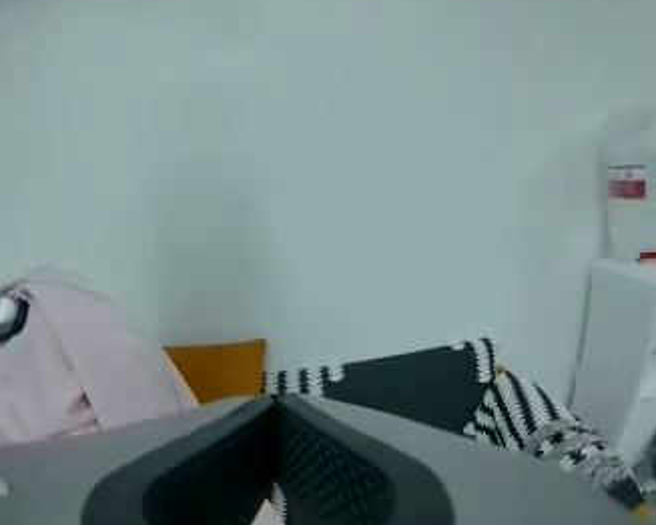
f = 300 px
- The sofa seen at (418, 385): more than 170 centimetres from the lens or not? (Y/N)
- N
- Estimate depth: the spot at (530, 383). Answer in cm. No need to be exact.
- Measured from the camera, the spot at (530, 383) is 85 centimetres away.
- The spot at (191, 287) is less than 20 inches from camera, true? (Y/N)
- N
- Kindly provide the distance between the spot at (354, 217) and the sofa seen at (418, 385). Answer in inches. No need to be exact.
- The spot at (354, 217) and the sofa seen at (418, 385) sit about 22 inches from each other.
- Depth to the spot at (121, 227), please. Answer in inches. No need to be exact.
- Along the camera's viewing axis, the spot at (121, 227) is 32 inches out.
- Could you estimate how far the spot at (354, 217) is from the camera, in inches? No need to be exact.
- The spot at (354, 217) appears at a camera distance of 35 inches.
